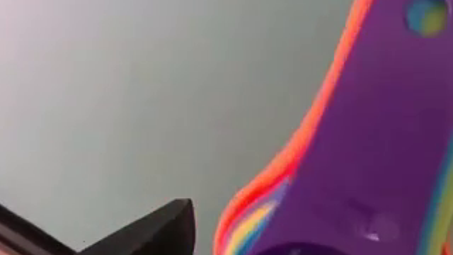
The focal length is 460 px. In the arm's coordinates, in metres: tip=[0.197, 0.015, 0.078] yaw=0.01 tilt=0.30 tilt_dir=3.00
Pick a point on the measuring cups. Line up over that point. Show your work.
Measuring cups: at (367, 186)
Going straight down, the gripper lands at: (353, 181)
Offset right in the image ≈ 0.004 m
Offset up in the image ≈ -0.001 m
Image right, in the arm's axes = (cos(yaw), sin(yaw)) = (cos(0.01), sin(0.01)) = (1.000, 0.010)
Image up, in the arm's axes = (-sin(yaw), cos(yaw)) = (-0.010, 1.000)
Move = offset right × image right + offset up × image up = 0.004 × (1.000, 0.010) + (-0.001) × (-0.010, 1.000) = (0.004, -0.001) m
Target = tip + move = (0.197, 0.015) + (0.004, -0.001) = (0.201, 0.014) m
Length of the move = √(0.004² + (-0.001)²) = 0.004 m
Lined up to begin with (within 0.02 m)? 0.004 < 0.02, so yes
